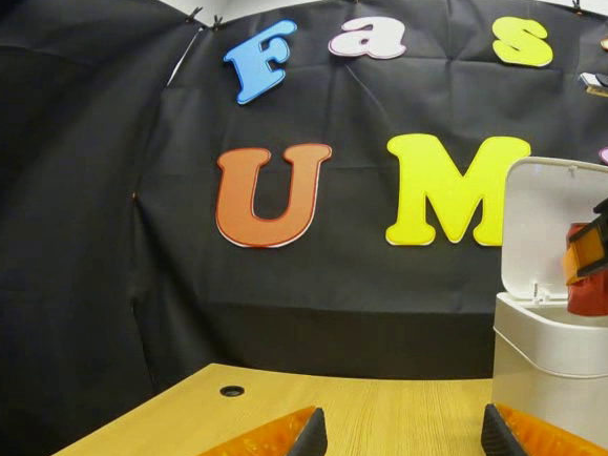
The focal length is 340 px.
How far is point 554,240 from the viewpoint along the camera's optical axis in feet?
0.99

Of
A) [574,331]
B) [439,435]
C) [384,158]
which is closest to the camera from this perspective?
[574,331]

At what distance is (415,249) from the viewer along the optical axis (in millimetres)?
643

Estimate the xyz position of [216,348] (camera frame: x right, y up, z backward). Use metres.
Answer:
(-0.224, -0.307, -0.739)

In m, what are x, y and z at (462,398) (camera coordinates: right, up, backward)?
(0.269, -0.348, -0.478)

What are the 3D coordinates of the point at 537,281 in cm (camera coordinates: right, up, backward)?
(26.0, -6.3, -30.7)

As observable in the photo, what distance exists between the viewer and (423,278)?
24.26 inches

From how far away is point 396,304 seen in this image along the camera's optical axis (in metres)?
0.61

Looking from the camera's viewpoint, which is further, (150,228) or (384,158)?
(150,228)

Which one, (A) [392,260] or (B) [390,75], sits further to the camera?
(B) [390,75]

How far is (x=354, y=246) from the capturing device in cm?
68.0

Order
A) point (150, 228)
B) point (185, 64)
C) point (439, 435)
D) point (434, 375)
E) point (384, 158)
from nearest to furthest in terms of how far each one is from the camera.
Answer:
point (439, 435), point (434, 375), point (384, 158), point (150, 228), point (185, 64)

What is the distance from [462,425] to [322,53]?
1010mm

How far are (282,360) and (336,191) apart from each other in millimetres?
429

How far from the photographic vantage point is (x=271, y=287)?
70.2 cm

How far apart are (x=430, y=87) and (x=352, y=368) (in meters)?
0.76

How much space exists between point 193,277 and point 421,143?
2.025 feet

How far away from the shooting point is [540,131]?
0.62 meters

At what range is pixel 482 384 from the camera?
1.718ft

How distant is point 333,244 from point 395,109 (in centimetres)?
38.6

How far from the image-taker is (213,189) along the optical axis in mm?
797

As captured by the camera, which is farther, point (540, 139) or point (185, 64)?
point (185, 64)

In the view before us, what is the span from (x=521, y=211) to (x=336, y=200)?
17.23 inches
